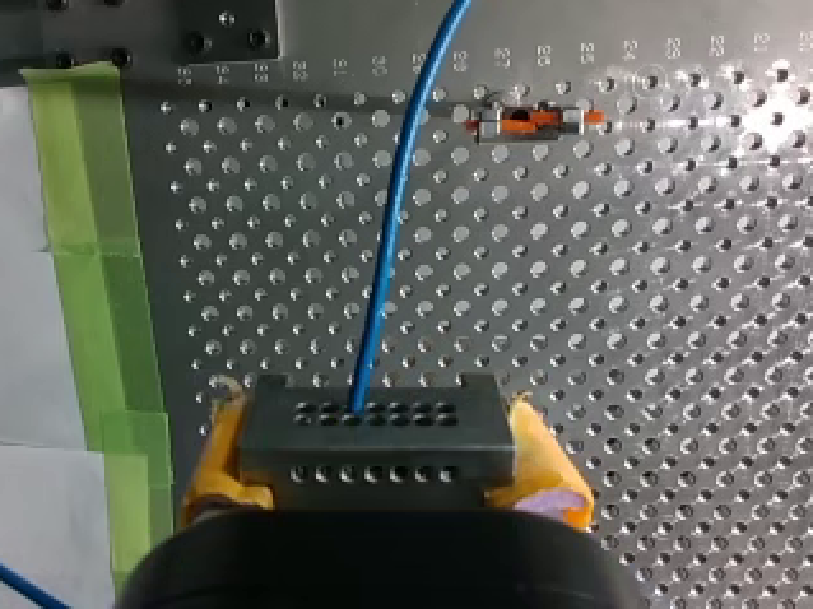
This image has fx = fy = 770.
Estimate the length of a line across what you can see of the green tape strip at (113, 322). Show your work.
Real span ≈ 5.0 cm
Edge pixels: (66, 330), (149, 317)
Span in the image = √((149 - 66)² + (330 - 317)²) = 84 px
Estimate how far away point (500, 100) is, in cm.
38.0
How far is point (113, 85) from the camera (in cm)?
39.7
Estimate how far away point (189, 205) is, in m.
0.410
